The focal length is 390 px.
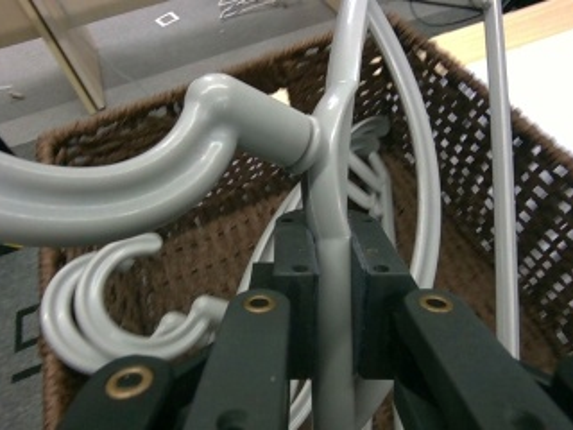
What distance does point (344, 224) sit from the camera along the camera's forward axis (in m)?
0.095

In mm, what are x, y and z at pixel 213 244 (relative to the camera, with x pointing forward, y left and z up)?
(318, 59, -24)

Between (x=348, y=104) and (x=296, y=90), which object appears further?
(x=296, y=90)

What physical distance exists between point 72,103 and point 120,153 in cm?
157.1

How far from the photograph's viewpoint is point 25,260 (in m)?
1.140

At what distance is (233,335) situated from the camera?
0.064 metres

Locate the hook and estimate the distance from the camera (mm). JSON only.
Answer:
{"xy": [135, 169], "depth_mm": 67}

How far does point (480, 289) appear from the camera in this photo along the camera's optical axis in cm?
27.1

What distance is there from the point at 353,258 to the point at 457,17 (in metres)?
1.847

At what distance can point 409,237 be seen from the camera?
30.1 cm

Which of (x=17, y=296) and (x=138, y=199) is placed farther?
(x=17, y=296)

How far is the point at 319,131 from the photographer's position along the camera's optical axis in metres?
0.093

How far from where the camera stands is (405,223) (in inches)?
12.20

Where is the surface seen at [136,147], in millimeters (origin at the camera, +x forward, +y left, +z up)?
(274, 105, 47)

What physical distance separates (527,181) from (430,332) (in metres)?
0.192

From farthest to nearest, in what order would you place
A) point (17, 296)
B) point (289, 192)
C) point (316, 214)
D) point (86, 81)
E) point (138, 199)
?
point (86, 81), point (17, 296), point (289, 192), point (316, 214), point (138, 199)

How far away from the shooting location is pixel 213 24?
183.6 cm

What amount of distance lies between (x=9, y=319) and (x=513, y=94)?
1.218 m
